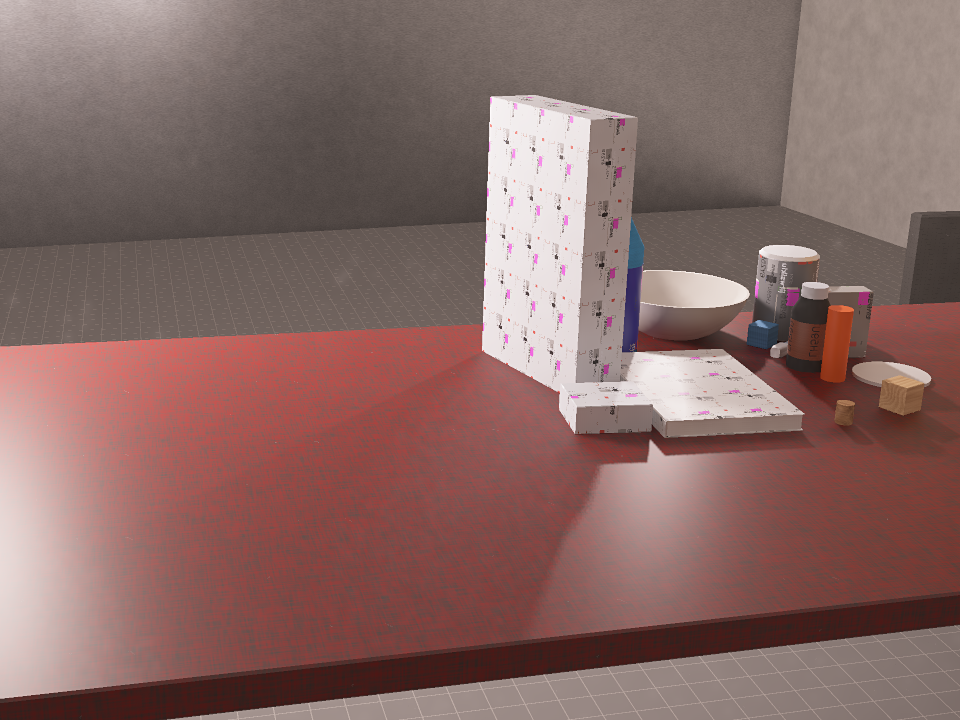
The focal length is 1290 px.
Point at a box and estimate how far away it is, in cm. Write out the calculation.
Pixel: (605, 407)
Opposite edges: (559, 409), (652, 406)
Span in pixels = sqrt((652 - 559)^2 + (409 - 406)^2) = 93 px
Real span ≈ 9.7 cm
Distance = focal length * real span / span in pixels = 1290 * 9.7 / 93 = 134.5 cm
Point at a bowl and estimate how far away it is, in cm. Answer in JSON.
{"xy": [687, 295], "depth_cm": 169.7}
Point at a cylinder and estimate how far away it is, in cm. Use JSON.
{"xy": [844, 412], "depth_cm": 133.3}
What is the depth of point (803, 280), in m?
1.575
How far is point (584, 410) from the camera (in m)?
1.281
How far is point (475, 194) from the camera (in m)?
5.198
